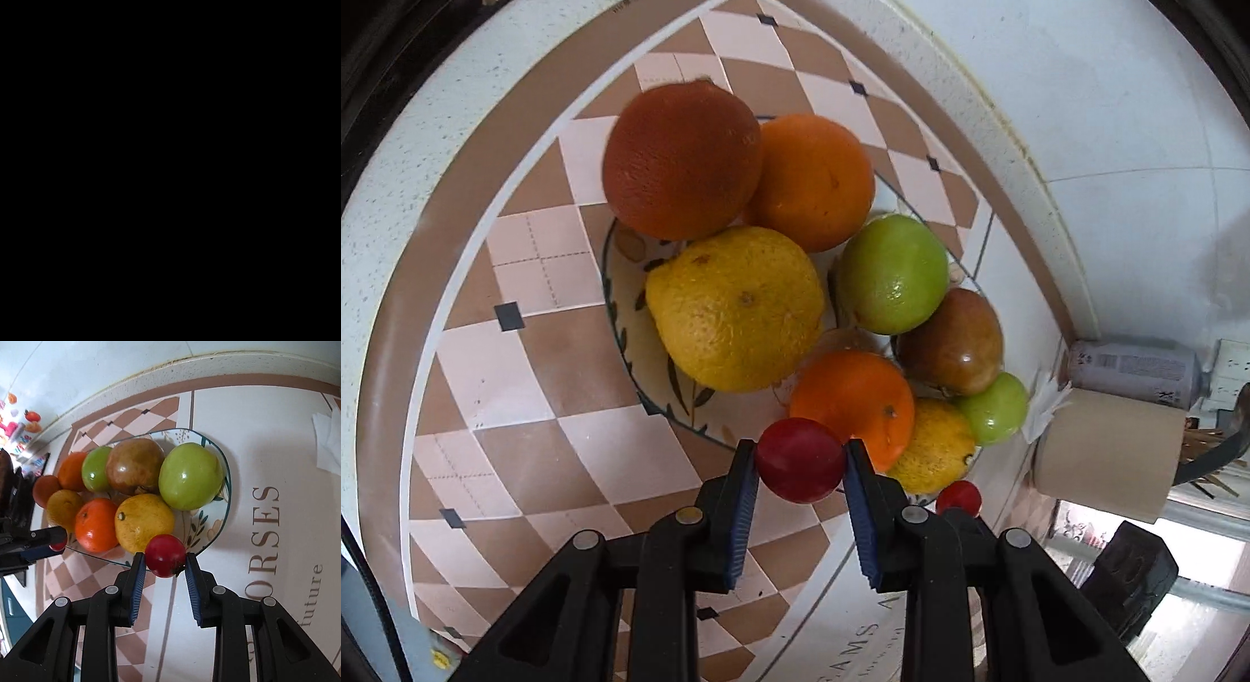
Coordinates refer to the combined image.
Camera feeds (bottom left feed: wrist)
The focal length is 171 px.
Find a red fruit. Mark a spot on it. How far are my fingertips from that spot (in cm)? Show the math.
Where the fingertips would meet: at (166, 560), depth: about 12.9 cm
Red fruit: at (165, 555), depth: about 11.1 cm
Forward = object depth - fingertip depth = 11.1 - 12.9 = -1.8 cm
Right of the fingertips: about -0.1 cm
Down from the fingertips: about -0.9 cm
Distance = sqrt(forward^2 + right^2 + down^2) = sqrt((-1.8)^2 + (-0.1)^2 + (-0.9)^2) = 2.0 cm
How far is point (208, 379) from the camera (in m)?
0.213
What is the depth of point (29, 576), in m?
0.322
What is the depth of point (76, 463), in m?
0.210
